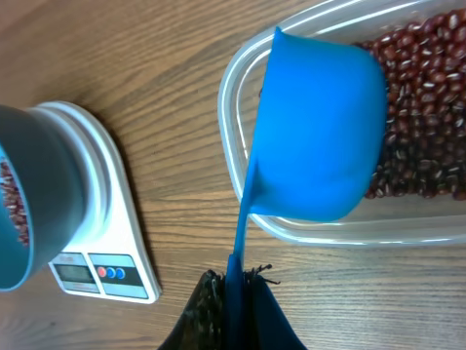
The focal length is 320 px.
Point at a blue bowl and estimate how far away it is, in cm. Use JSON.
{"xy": [5, 266], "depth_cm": 30.2}
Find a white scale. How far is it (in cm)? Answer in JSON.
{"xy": [100, 267], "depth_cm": 34.2}
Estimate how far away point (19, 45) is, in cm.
34.2
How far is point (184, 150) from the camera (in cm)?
28.2
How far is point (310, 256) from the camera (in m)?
0.254
